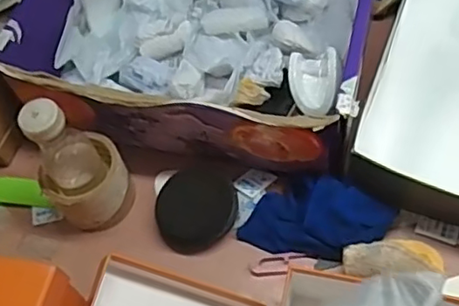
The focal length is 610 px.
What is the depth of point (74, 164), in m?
0.612
